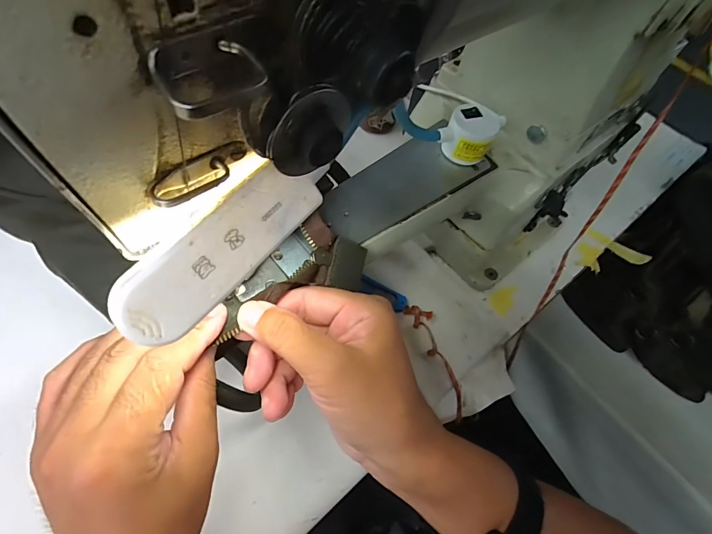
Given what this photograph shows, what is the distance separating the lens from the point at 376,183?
10.84 inches

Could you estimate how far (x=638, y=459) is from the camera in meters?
0.584

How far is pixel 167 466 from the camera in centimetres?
17.8

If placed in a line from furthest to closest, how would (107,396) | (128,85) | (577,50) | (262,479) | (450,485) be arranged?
(262,479), (577,50), (450,485), (107,396), (128,85)

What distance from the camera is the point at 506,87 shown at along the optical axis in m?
0.301

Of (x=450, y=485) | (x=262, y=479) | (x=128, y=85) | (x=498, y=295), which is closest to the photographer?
(x=128, y=85)

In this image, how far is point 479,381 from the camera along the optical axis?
38.5 cm

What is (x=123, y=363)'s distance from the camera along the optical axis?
0.177 metres

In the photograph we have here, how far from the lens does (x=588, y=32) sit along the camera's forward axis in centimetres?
23.7

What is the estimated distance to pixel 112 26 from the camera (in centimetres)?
6.7

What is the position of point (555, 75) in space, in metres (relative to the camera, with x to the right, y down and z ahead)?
(0.141, -0.135, 0.267)

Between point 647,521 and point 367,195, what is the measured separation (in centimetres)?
74.0

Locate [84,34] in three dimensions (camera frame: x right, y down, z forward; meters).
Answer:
(-0.047, -0.040, 0.066)

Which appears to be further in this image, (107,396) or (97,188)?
(107,396)

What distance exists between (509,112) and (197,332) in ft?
0.930

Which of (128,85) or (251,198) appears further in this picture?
(251,198)

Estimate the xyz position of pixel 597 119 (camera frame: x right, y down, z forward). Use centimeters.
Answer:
(18.3, -11.2, 28.6)

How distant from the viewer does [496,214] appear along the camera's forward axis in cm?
34.6

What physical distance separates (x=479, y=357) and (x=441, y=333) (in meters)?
0.045

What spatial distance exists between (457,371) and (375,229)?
18.4 centimetres

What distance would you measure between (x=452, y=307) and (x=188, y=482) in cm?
27.5

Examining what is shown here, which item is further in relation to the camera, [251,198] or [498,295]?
[498,295]

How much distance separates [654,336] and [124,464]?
0.643m
